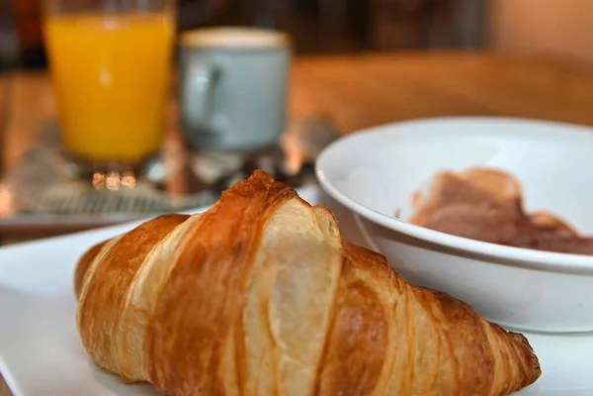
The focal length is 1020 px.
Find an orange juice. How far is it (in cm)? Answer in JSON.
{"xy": [110, 82], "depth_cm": 66.0}
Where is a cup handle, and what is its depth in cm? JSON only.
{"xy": [199, 94], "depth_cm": 68.4}
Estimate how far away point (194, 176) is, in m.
0.648
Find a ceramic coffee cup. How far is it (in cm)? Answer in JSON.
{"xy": [233, 87], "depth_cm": 68.5}
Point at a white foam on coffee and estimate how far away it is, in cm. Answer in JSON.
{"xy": [233, 38], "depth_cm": 73.7}
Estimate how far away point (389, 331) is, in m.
0.394
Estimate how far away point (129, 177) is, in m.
0.653
